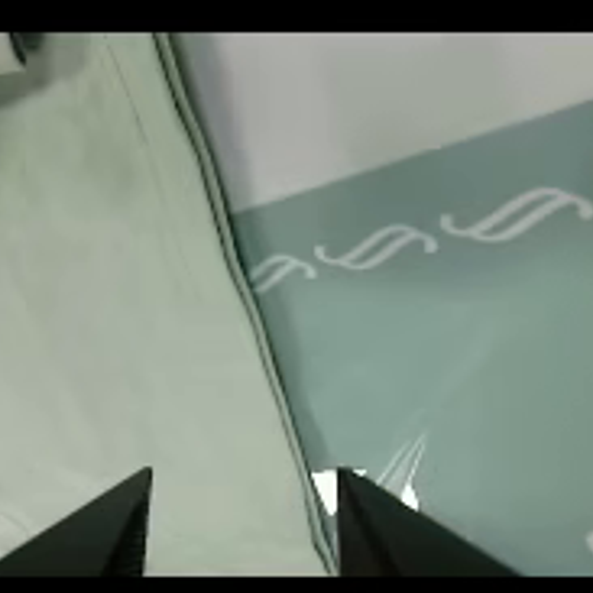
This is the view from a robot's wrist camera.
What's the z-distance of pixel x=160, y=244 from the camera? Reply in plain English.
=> Along the camera's viewing axis, pixel x=160, y=244 is 9.4 inches out.
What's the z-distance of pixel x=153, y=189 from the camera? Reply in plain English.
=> From the viewpoint of this photo, pixel x=153, y=189 is 9.1 inches away.
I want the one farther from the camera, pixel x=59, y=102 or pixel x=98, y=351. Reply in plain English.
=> Of pixel x=59, y=102 and pixel x=98, y=351, the one with the larger depth is pixel x=98, y=351.
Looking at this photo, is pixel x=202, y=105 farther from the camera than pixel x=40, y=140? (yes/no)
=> No.
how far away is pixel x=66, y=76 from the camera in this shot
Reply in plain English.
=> The range from the camera to pixel x=66, y=76 is 9.0 inches.
